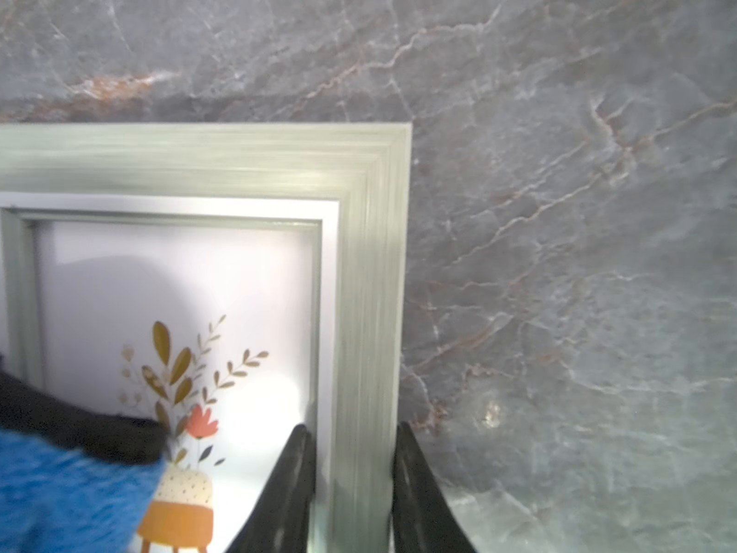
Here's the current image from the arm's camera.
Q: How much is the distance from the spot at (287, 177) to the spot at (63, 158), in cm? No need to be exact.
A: 7cm
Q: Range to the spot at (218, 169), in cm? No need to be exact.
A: 8cm
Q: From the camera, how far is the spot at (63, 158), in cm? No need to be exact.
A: 8cm
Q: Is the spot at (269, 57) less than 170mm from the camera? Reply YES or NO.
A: YES
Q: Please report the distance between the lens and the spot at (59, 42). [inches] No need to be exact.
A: 4in
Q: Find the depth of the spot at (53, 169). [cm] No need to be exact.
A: 8cm
